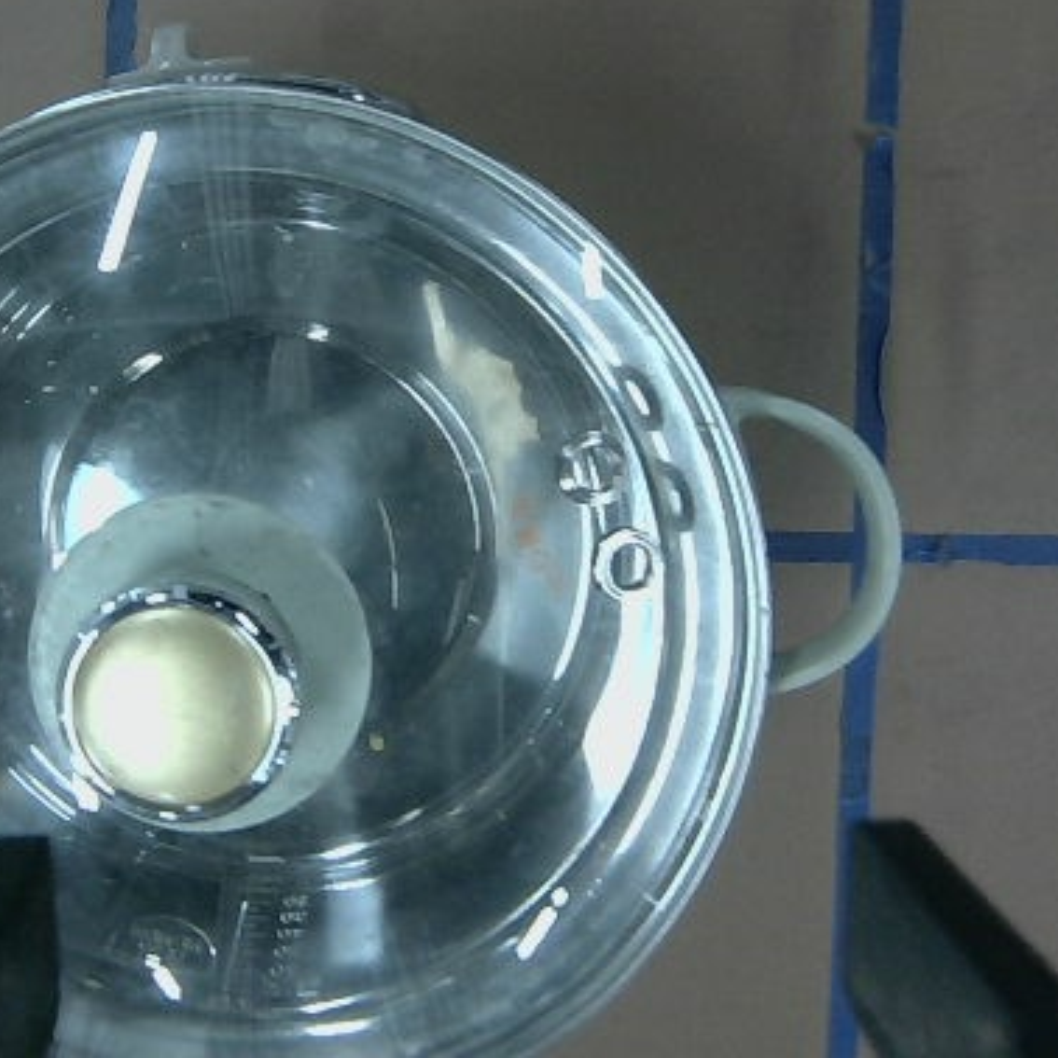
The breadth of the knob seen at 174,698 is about 0.069 m.
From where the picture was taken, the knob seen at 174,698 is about 0.235 m away.
